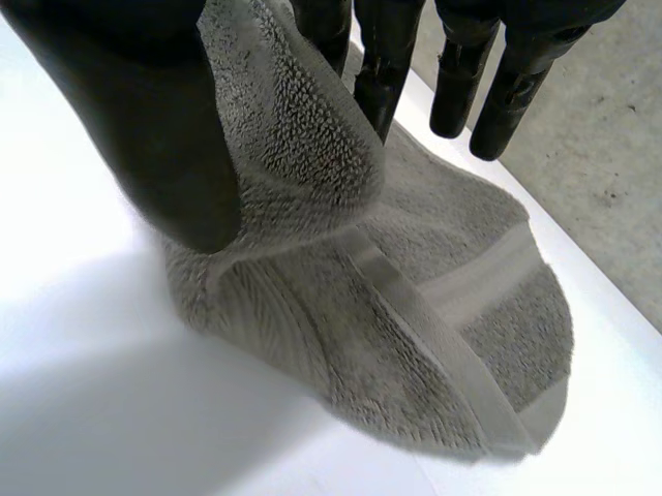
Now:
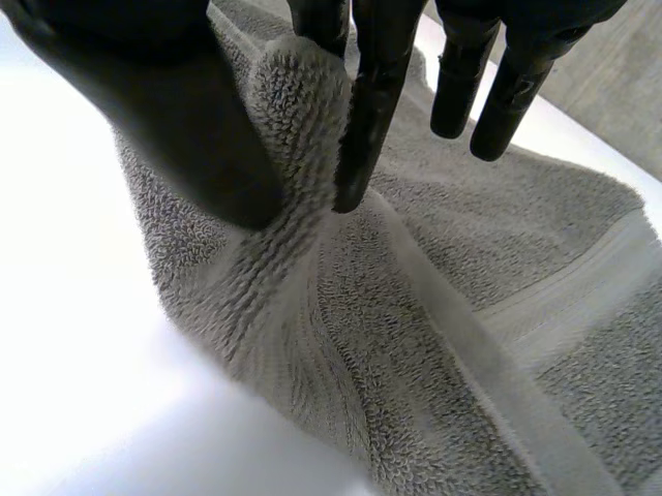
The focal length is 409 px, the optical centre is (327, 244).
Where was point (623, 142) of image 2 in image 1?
[518, 168]
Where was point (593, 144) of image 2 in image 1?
[495, 166]
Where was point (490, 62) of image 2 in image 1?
[421, 79]
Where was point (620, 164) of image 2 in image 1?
[513, 187]
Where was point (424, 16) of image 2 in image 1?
hidden
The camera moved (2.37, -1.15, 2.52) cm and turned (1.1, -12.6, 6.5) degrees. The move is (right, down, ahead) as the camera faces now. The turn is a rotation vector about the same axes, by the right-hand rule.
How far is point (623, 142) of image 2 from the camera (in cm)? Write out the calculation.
Match in image 1: (518, 168)
Lens distortion: small
With the camera's turn undone = (518, 168) rotated by (-1.1, 12.6, -6.5) degrees = (629, 136)
Disparity in x = 629 - 623 = 6 px, too small to triangulate
Depth by eye ~ 54.2 cm
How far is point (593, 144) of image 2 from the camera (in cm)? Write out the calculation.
Match in image 1: (495, 166)
Lens distortion: small
With the camera's turn undone = (495, 166) rotated by (-1.1, 12.6, -6.5) degrees = (600, 139)
Disparity in x = 600 - 593 = 7 px, too small to triangulate
Depth by eye ~ 53.1 cm
